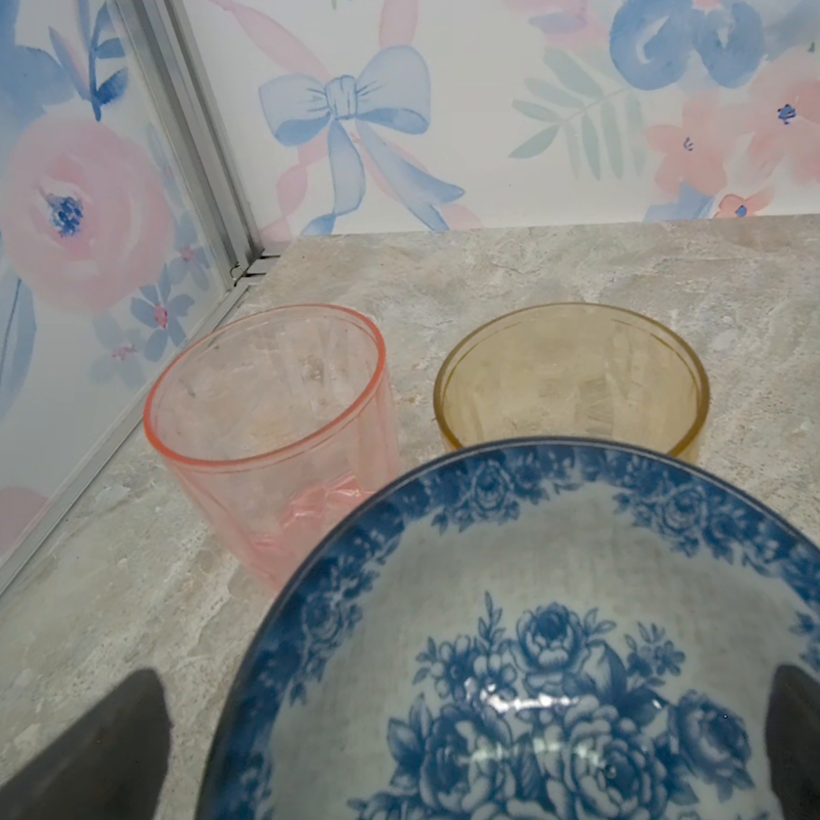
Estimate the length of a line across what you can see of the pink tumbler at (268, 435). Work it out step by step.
Physical span ≈ 8.1 cm
Edge pixels: (196, 504), (378, 330)
Span in the image = √((378 - 196)² + (504 - 330)²) = 252 px
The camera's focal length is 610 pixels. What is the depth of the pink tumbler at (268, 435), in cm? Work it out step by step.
Distance from the camera = focal length × physical span / span in the image = 610 × 8.1 / 252 = 19.6 cm
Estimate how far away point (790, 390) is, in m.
0.301
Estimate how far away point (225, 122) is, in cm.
50.7
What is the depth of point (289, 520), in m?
0.199
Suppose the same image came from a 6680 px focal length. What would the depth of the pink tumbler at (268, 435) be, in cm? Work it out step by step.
Distance from the camera = focal length × physical span / span in the image = 6680 × 8.1 / 252 = 214.7 cm
